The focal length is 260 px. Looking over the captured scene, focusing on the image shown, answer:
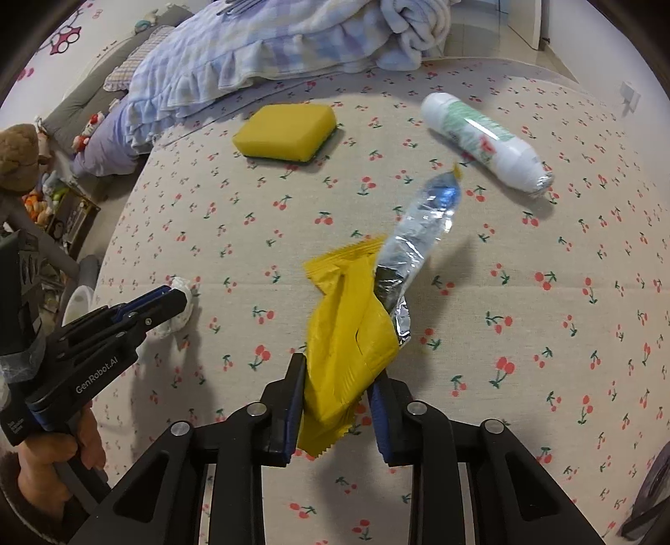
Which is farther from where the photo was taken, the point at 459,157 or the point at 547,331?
the point at 459,157

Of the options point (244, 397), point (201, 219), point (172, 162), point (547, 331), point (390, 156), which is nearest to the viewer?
point (547, 331)

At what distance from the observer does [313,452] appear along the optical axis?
0.097m

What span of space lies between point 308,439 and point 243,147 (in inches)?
9.52

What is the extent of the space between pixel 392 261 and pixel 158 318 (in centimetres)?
15.9

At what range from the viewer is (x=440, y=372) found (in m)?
0.132

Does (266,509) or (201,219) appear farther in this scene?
(201,219)

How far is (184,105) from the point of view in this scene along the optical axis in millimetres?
256

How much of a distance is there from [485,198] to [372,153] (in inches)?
3.82

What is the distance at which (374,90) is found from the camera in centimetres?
21.8

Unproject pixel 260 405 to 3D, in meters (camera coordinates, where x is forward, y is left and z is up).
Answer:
(0.076, 0.025, -0.036)

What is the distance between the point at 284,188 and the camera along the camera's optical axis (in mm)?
202

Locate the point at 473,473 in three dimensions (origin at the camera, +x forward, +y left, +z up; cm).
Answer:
(5.5, -4.1, -5.3)

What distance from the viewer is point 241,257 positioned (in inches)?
7.57

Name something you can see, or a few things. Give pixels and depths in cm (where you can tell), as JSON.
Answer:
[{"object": "clear foil-lined wrapper", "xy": [419, 234]}, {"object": "yellow wrapper", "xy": [348, 335], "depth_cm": 9.5}]

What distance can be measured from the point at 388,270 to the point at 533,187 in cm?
13.1

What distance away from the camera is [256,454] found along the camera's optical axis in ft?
0.198

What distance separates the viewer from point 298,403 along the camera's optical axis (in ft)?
0.269
